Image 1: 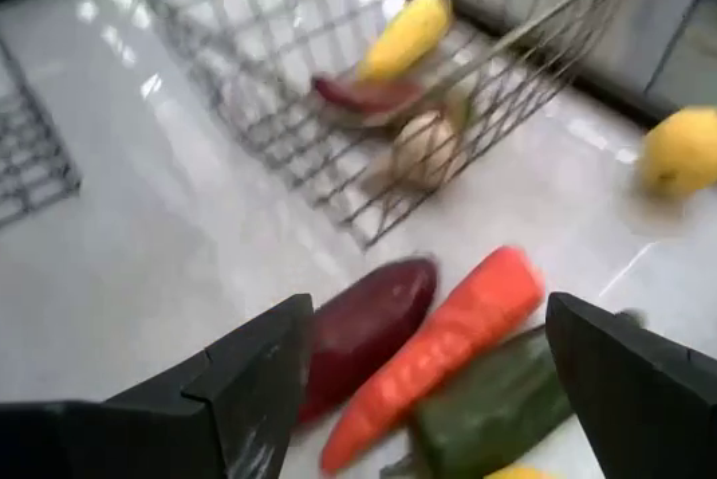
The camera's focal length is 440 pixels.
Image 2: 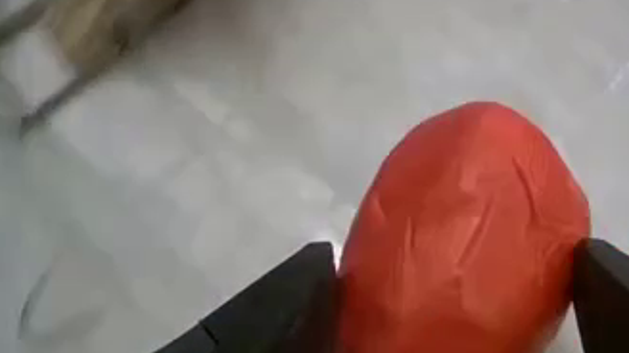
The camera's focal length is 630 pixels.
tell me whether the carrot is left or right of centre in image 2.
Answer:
right
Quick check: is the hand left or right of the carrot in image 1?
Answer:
left
